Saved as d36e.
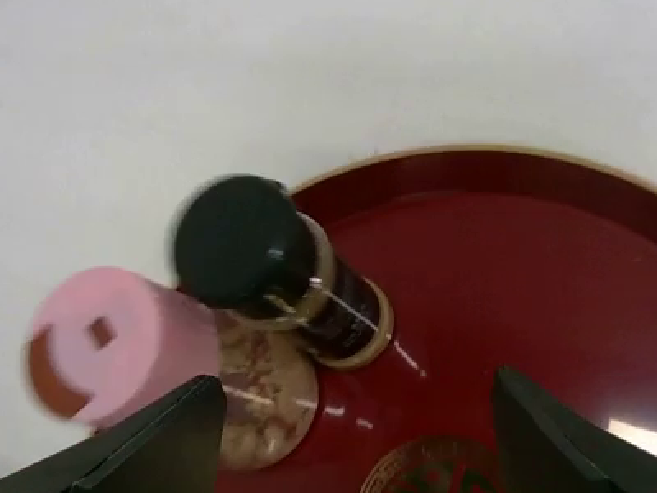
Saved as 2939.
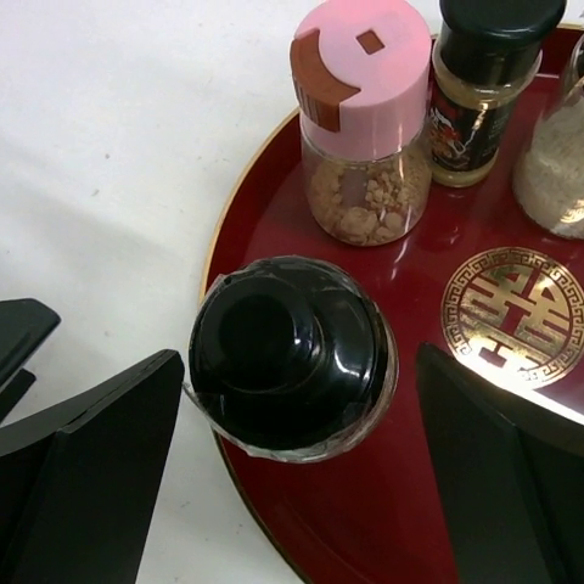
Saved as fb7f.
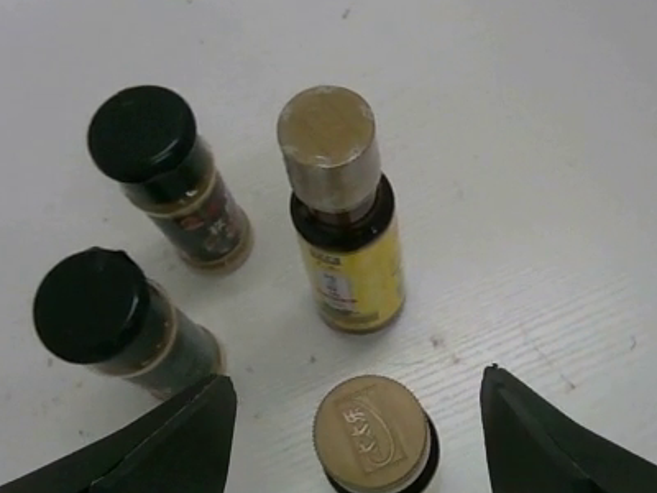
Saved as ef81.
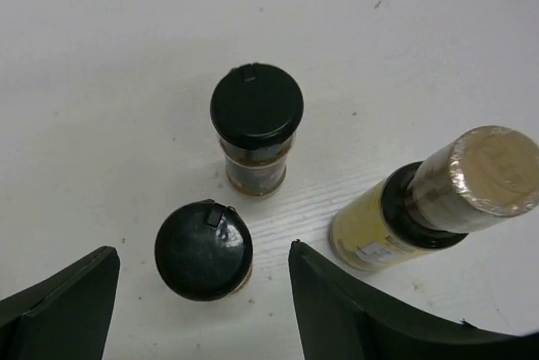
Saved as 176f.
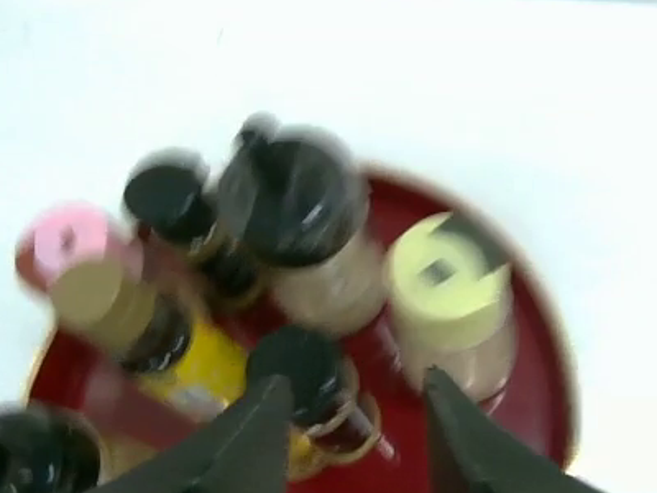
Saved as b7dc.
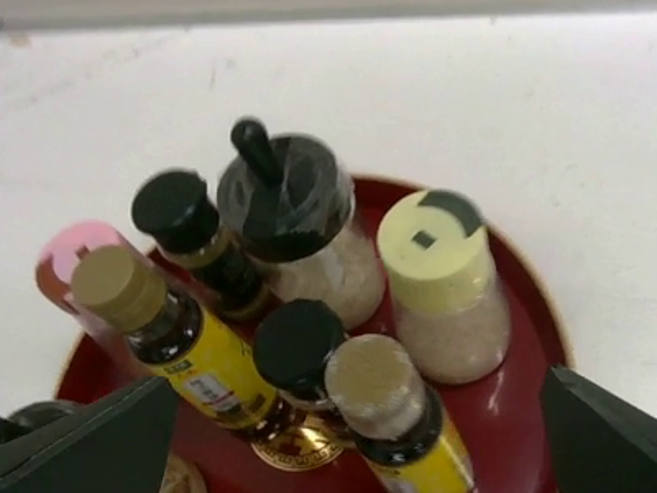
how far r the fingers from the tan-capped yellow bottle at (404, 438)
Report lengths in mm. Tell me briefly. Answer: Around 86 millimeters, I'd say.
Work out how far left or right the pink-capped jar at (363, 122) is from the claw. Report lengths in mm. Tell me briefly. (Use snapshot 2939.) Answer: About 22 millimeters right, I think.
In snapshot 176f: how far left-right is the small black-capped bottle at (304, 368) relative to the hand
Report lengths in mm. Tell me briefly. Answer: Close to 23 millimeters left.
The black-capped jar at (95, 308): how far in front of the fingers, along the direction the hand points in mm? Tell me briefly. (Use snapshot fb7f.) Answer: That'd be 58 millimeters.
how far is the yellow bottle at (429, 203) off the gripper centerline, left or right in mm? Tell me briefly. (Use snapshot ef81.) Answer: Close to 75 millimeters right.
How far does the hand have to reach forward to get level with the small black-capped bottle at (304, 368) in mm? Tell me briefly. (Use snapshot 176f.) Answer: Close to 63 millimeters.
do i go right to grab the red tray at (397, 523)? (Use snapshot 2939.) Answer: Yes
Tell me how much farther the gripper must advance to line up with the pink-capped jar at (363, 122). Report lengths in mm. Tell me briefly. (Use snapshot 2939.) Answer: The pink-capped jar at (363, 122) is 63 millimeters ahead.
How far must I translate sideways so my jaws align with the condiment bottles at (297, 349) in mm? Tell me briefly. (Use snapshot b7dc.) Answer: 28 millimeters left, more or less.
